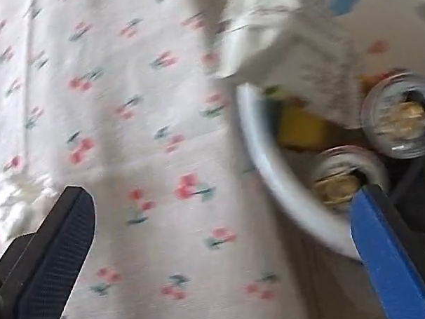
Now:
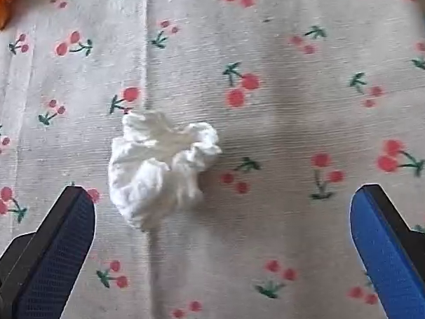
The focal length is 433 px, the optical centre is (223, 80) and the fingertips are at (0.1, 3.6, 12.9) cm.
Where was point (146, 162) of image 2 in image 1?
[16, 205]
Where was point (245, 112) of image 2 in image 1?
[82, 166]
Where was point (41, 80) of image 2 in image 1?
out of view
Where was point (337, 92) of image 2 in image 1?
[148, 144]
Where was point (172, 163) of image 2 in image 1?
[32, 204]
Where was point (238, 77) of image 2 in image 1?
[78, 142]
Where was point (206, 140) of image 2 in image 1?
[48, 188]
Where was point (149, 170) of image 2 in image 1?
[15, 210]
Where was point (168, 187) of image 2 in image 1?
[26, 220]
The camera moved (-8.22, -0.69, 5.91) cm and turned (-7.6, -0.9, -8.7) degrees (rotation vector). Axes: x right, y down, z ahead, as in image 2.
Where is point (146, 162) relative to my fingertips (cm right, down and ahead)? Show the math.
Same point in image 1: (16, 205)
Lens distortion: too large to triangulate
Estimated depth ≈ 14.2 cm
Right of the camera = (x - centre x) × depth / focal length = (146 - 223) × 14.2 / 433 = -2.5 cm
Down from the camera = (y - centre y) × depth / focal length = (162 - 80) × 14.2 / 433 = 2.7 cm
Offset = (right, down, depth) - fingertips = (-2.5, 2.7, 14.2) - (0.1, 3.6, 12.9) = (-2.6, -0.9, 1.3) cm
Would closing now pinch that exact spot? maybe
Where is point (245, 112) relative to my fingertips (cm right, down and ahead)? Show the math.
Same point in image 1: (82, 166)
Lens distortion: large, but it has little effect on this depth
Without the rotation = (82, 166) rotated by (7.6, 0.9, 8.7) degrees = (85, 86)
Parallax in x = 85 - 245 = -160 px
Pixels from centre = 85 - 223 = -138 px
Depth = (focal length × move right - pixels from centre × move ahead) / parallax = (433 × (-8.22) - (-138) × 5.91) / (-160) = (-3559.26 - (-815.58)) / (-160) = -2743.68 / (-160) = 17.1 cm
Right of the camera = (x - centre x) × depth / focal length = (245 - 223) × 17.1 / 433 = 0.9 cm
Down from the camera = (y - centre y) × depth / focal length = (112 - 80) × 17.1 / 433 = 1.3 cm
Offset = (right, down, depth) - fingertips = (0.9, 1.3, 17.1) - (0.1, 3.6, 12.9) = (0.8, -2.3, 4.2) cm
Would closing now pinch that exact spot? no
